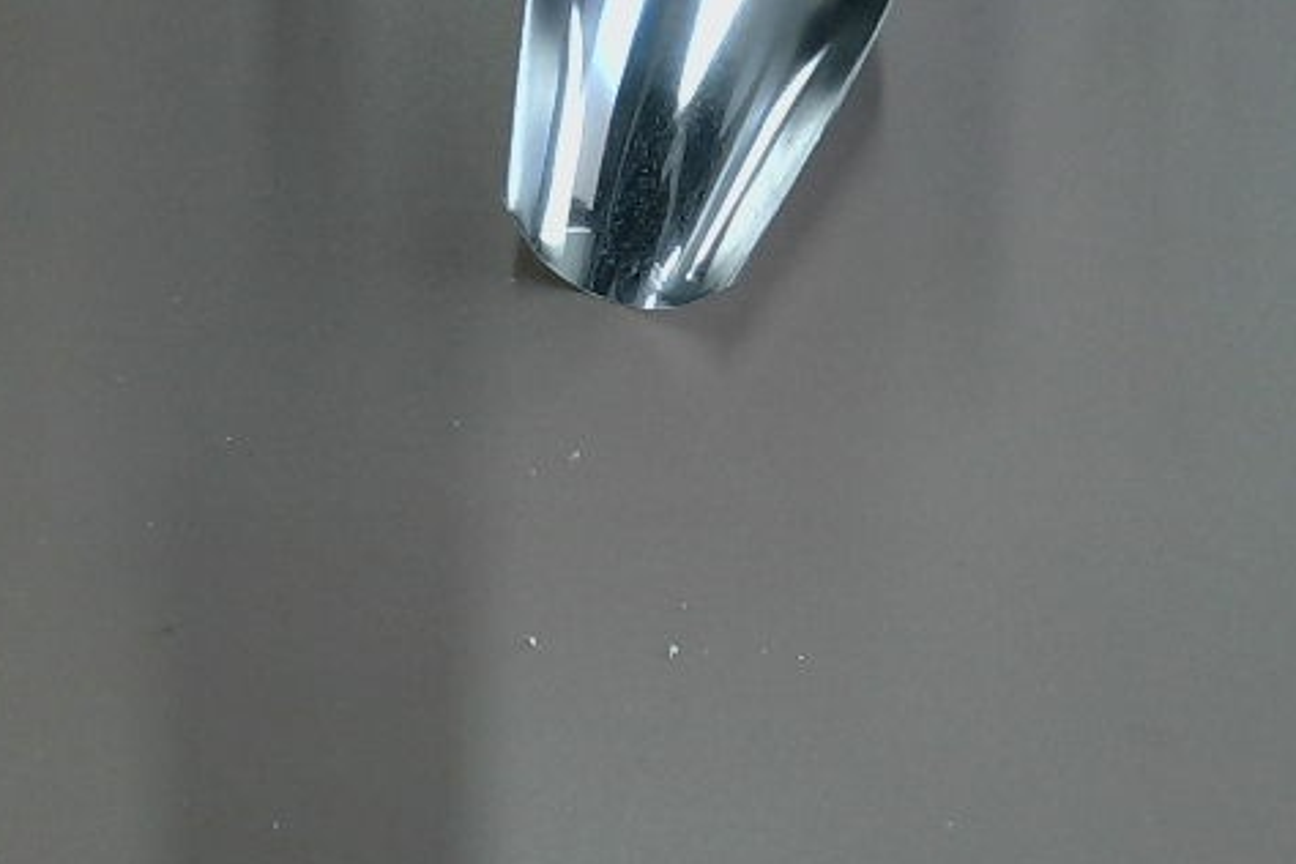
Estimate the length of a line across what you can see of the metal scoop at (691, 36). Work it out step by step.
True size: about 9.1 cm
Opposite edges: (528, 13), (859, 60)
Size in pixels = sqrt((859 - 528)^2 + (60 - 13)^2) = 334 px
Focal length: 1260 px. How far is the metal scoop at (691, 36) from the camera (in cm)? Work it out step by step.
Depth = focal length * true size / size in pixels = 1260 * 9.1 / 334 = 34.3 cm
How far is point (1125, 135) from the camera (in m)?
0.369
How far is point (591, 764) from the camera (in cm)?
36.6
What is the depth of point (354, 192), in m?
0.372
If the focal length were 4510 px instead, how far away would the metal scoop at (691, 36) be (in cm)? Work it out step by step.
Depth = focal length * true size / size in pixels = 4510 * 9.1 / 334 = 122.9 cm
